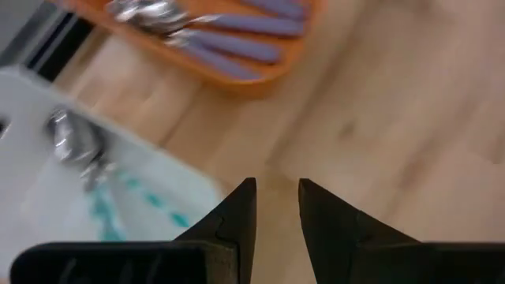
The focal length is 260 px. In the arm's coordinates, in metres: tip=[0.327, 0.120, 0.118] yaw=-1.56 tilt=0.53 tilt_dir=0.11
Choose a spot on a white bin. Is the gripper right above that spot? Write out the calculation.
White bin: at (47, 102)
Spot straight below the gripper: (275, 189)
Error right in the image ≈ -0.183 m
Error up in the image ≈ 0.070 m
Image right, in the arm's axes = (cos(yaw), sin(yaw)) = (cos(-1.56), sin(-1.56)) = (0.011, -1.000)
Image up, in the arm's axes = (-sin(yaw), cos(yaw)) = (1.000, 0.011)
Move = error right × image right + error up × image up = -0.183 × (0.011, -1.000) + 0.070 × (1.000, 0.011) = (0.068, 0.184) m
New position = tip + move = (0.327, 0.120) + (0.068, 0.184) = (0.395, 0.304) m
Length of the move = √(0.068² + 0.184²) = 0.196 m
Lined up (within 0.02 m)? 0.196 ≥ 0.02, so no
